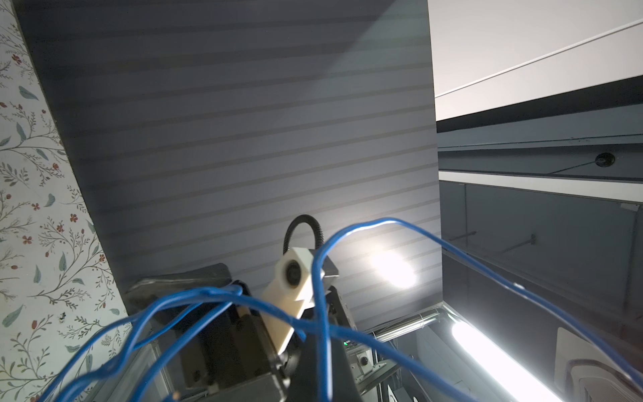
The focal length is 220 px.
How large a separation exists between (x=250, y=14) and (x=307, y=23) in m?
0.142

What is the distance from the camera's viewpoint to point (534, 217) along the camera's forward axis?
229.9 cm

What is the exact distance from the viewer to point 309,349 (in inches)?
3.02

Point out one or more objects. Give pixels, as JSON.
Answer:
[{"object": "blue wire", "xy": [389, 219]}]

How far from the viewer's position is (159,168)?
55.3 cm

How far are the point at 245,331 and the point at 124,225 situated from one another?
1.834 ft

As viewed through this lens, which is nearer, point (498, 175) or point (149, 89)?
point (149, 89)

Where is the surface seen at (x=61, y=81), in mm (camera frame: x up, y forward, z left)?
(242, 485, 560)

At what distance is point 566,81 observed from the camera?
4.281 feet

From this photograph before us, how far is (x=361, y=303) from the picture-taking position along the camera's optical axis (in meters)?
0.759

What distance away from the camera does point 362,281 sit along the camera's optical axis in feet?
2.451

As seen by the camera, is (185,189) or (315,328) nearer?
(315,328)

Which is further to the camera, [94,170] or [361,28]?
[361,28]

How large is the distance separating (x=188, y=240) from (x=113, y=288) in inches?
6.65

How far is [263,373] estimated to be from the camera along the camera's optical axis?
173 mm

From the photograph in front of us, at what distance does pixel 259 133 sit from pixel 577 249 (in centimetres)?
287.8

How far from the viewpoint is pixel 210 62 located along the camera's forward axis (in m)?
0.545

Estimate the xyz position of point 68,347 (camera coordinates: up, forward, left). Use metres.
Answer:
(-0.229, 0.379, 0.427)
